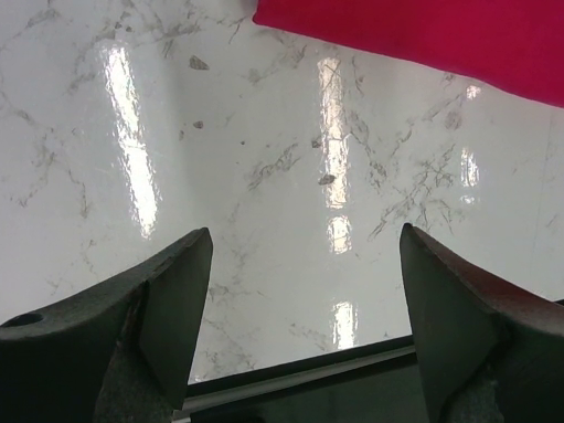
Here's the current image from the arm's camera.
The red cloth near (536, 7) is positioned to the gripper's right.
To be level with the red cloth, the gripper must still advance 15.7 centimetres.
